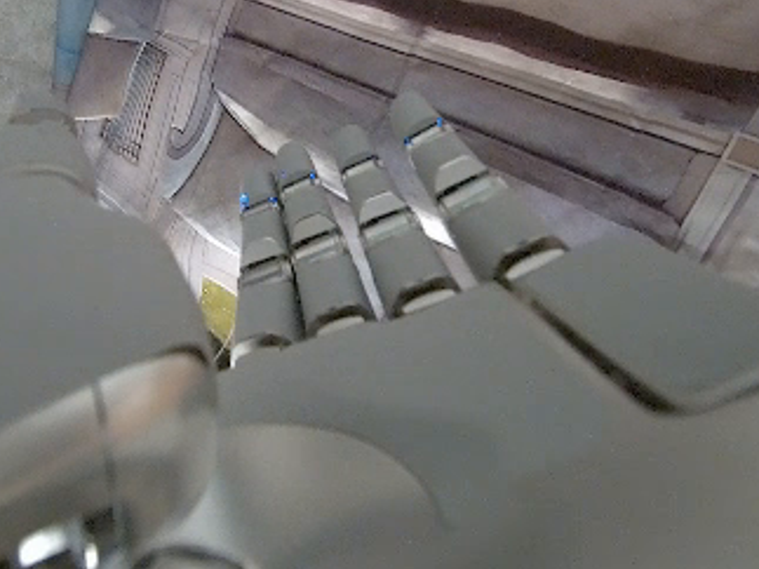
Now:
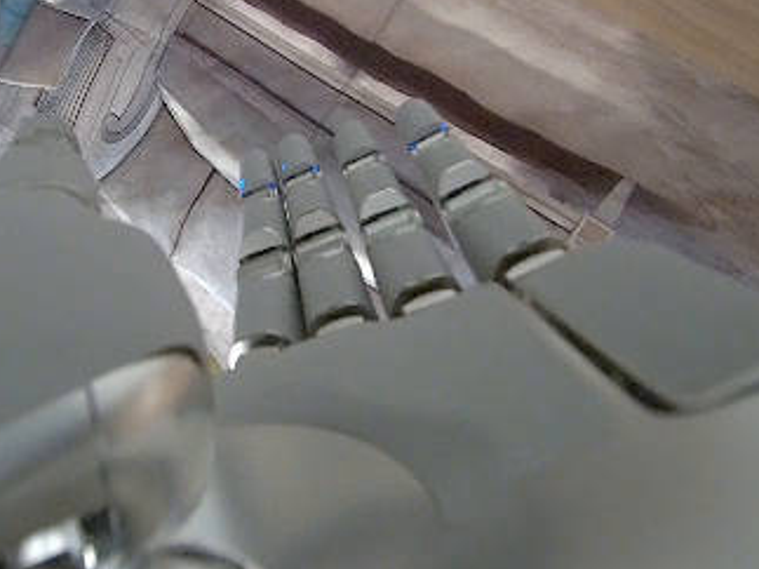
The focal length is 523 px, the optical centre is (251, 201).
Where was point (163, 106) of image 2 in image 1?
[223, 111]
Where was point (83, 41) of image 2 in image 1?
[137, 63]
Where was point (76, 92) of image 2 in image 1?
[137, 115]
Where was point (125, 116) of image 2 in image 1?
[188, 128]
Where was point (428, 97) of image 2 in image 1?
[510, 38]
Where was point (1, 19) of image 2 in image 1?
[58, 60]
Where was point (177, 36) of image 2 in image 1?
[228, 37]
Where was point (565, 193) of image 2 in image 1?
[702, 112]
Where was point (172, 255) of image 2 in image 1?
hidden
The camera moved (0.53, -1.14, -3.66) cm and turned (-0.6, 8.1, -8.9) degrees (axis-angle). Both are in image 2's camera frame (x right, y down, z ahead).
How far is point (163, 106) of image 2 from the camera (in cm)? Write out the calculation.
Match in image 1: (223, 111)
Lens distortion: small, but non-square pixels can throw off triangulation
Depth by eye ~ 80.6 cm
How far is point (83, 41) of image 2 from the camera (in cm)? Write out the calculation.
Match in image 1: (137, 63)
Lens distortion: small, but non-square pixels can throw off triangulation
Depth by eye ~ 94.1 cm
